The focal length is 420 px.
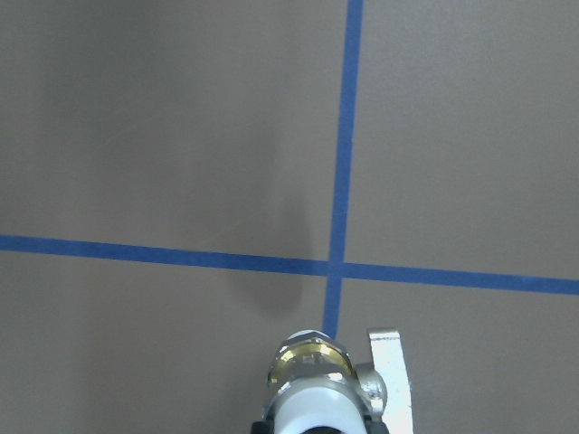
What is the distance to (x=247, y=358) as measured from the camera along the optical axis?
10.93 inches

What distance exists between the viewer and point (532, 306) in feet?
0.914

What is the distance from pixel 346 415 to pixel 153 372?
167 mm

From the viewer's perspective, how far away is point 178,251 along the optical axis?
274 millimetres

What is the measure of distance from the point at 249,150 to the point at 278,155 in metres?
0.019

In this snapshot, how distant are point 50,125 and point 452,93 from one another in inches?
10.26

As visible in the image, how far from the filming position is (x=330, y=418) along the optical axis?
15.2 cm

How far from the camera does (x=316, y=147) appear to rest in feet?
0.893

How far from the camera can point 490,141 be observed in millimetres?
273

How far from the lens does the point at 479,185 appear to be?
27.5cm

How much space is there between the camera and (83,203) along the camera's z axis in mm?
272

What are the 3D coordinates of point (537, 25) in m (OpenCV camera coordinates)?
(0.161, -0.125, 0.271)

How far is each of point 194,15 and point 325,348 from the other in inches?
8.56

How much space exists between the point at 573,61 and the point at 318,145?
17.5 cm

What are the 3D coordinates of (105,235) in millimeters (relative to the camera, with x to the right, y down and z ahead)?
(-120, 11, 273)

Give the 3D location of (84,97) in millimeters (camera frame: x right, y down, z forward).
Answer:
(-131, -78, 269)

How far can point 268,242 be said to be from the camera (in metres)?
0.275

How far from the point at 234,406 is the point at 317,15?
0.261m
